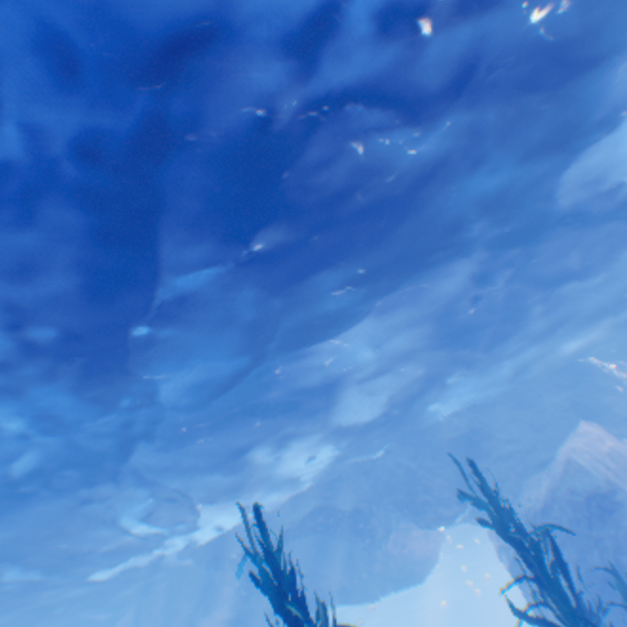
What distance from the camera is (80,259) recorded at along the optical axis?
335 inches

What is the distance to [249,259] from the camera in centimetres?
992

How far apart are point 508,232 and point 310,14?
6.80 metres

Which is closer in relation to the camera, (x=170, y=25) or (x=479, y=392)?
(x=170, y=25)

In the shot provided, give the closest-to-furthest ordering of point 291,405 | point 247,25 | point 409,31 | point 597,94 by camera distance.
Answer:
point 247,25
point 409,31
point 597,94
point 291,405

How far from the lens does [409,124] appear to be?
29.0ft

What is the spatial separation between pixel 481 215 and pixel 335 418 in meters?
7.44

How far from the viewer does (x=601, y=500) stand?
1460 cm

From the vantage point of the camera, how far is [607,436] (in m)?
16.7

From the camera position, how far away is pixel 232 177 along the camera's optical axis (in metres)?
8.37

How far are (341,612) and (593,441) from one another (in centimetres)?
3839

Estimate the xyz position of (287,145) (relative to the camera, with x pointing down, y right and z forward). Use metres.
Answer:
(-2.31, -0.37, 8.28)

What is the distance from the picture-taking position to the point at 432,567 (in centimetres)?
2394

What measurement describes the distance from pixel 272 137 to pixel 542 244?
24.0 ft

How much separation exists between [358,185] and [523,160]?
10.2ft

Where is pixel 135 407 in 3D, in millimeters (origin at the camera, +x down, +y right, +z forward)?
(1929, -3689, 12349)

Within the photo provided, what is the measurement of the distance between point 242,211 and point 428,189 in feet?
10.6

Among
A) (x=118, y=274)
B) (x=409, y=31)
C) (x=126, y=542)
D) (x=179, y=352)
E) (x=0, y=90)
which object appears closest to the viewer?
(x=0, y=90)

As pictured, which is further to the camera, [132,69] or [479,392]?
[479,392]

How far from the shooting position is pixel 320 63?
743cm

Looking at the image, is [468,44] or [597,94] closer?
[468,44]

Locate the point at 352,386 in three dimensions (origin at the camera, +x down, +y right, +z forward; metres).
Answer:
(1.81, 0.93, 15.33)

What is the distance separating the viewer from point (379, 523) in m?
20.4
